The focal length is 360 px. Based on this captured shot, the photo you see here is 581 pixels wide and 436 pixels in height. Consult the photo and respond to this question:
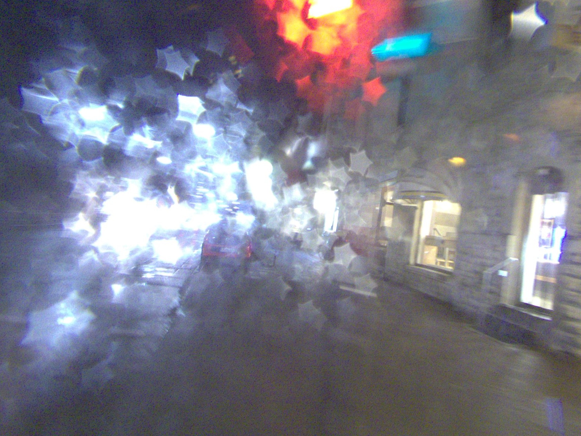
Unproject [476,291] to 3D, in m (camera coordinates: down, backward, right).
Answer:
(1.46, -7.22, 3.84)

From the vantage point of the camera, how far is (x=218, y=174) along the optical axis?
3163 cm

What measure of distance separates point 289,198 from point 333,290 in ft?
15.3

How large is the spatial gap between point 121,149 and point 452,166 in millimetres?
46607

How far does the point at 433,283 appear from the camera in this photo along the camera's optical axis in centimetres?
896

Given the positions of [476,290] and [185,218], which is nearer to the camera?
[476,290]

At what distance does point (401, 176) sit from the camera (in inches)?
71.4

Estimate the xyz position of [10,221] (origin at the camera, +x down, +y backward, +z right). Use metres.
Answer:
(0.15, -16.09, -12.17)

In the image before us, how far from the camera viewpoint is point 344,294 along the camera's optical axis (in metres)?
7.98

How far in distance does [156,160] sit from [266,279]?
199ft

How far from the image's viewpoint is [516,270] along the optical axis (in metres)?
6.38

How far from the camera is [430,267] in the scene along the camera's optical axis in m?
9.62

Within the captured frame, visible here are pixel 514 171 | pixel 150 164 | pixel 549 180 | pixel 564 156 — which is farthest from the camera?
pixel 150 164

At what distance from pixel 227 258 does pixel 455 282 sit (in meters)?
6.87

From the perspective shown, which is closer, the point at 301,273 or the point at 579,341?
the point at 579,341

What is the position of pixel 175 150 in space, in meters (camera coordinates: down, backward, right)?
(-8.85, -50.25, -15.79)

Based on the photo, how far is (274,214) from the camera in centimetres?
1232

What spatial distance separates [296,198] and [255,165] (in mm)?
5529

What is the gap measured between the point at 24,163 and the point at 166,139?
16.6 metres

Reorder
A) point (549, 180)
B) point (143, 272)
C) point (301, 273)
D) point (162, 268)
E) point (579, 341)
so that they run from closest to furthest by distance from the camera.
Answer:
1. point (579, 341)
2. point (549, 180)
3. point (143, 272)
4. point (162, 268)
5. point (301, 273)

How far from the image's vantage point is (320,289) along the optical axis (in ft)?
27.7

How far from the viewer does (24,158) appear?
44.6 m

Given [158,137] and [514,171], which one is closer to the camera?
[514,171]
